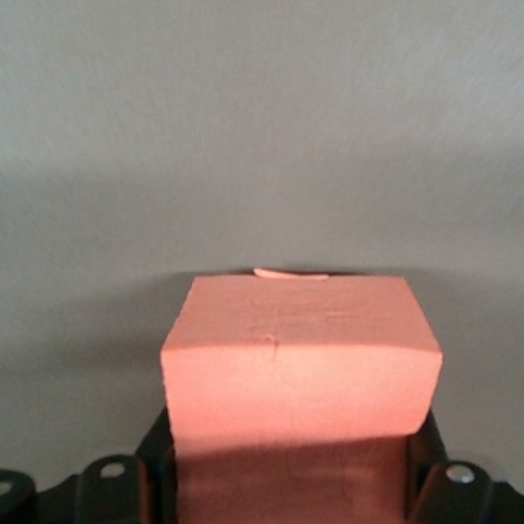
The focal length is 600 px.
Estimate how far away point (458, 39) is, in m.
0.195
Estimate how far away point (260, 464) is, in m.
0.136
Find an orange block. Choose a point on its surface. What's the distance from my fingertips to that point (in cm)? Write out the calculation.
Where the fingertips would meet: at (300, 442), depth ≈ 16.4 cm
Orange block: at (300, 380), depth ≈ 13.1 cm
Forward = object depth - fingertip depth = 13.1 - 16.4 = -3.3 cm
Right of the fingertips ≈ 0.2 cm
Down from the fingertips ≈ -2.6 cm
Distance = sqrt(forward^2 + right^2 + down^2) = sqrt((-3.3)^2 + 0.2^2 + (-2.6)^2) = 4.2 cm
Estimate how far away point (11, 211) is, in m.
0.186
